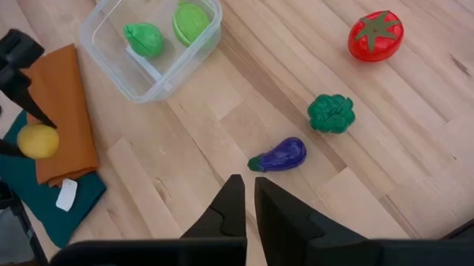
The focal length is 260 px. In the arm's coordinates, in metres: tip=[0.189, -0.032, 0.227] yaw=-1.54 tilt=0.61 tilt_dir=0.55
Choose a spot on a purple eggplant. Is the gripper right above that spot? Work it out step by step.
Purple eggplant: pixel (279, 154)
Going straight down, the gripper lands at: (288, 186)
Error right in the image ≈ -0.006 m
Error up in the image ≈ 0.038 m
Image right, in the arm's axes = (cos(yaw), sin(yaw)) = (cos(-1.54), sin(-1.54)) = (0.031, -1.000)
Image up, in the arm's axes = (-sin(yaw), cos(yaw)) = (1.000, 0.031)
Move = error right · image right + error up · image up = -0.006 · (0.031, -1.000) + 0.038 · (1.000, 0.031) = (0.038, 0.007) m
Target = tip + move = (0.189, -0.032) + (0.038, 0.007) = (0.227, -0.025) m
Length of the move = √(0.038² + 0.007²) = 0.039 m
Lined up (within 0.02 m)? 0.039 ≥ 0.02, so no
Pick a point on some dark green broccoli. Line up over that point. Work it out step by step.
Dark green broccoli: pixel (331, 112)
Going straight down, the gripper lands at: (288, 186)
Error right in the image ≈ 0.052 m
Error up in the image ≈ 0.078 m
Image right, in the arm's axes = (cos(yaw), sin(yaw)) = (cos(-1.54), sin(-1.54)) = (0.031, -1.000)
Image up, in the arm's axes = (-sin(yaw), cos(yaw)) = (1.000, 0.031)
Move = error right · image right + error up · image up = 0.052 · (0.031, -1.000) + 0.078 · (1.000, 0.031) = (0.080, -0.050) m
Target = tip + move = (0.189, -0.032) + (0.080, -0.050) = (0.269, -0.082) m
Length of the move = √(0.080² + (-0.050)²) = 0.094 m
Lined up to begin with (within 0.02 m)? 0.094 ≥ 0.02, so no
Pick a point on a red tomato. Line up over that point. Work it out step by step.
Red tomato: pixel (375, 35)
Going straight down, the gripper lands at: (288, 186)
Error right in the image ≈ 0.103 m
Error up in the image ≈ 0.163 m
Image right, in the arm's axes = (cos(yaw), sin(yaw)) = (cos(-1.54), sin(-1.54)) = (0.031, -1.000)
Image up, in the arm's axes = (-sin(yaw), cos(yaw)) = (1.000, 0.031)
Move = error right · image right + error up · image up = 0.103 · (0.031, -1.000) + 0.163 · (1.000, 0.031) = (0.166, -0.098) m
Target = tip + move = (0.189, -0.032) + (0.166, -0.098) = (0.355, -0.130) m
Length of the move = √(0.166² + (-0.098)²) = 0.193 m
Lined up to begin with (within 0.02 m)? 0.193 ≥ 0.02, so no
